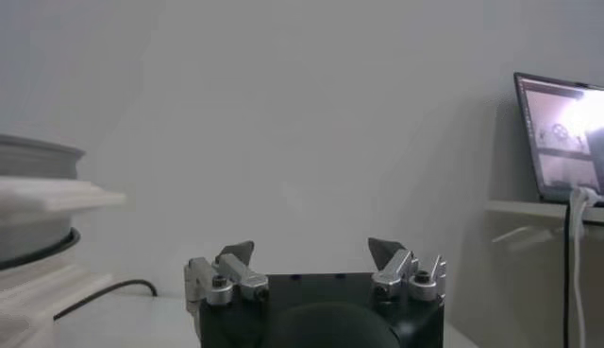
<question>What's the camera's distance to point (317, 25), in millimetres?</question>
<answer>564</answer>
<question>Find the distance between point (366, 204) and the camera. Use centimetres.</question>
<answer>59.6</answer>
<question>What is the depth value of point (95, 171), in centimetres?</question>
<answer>51.7</answer>
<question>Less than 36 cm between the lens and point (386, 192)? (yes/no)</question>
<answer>No</answer>
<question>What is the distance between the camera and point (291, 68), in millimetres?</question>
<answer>561</answer>
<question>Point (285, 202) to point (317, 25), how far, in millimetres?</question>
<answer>328</answer>
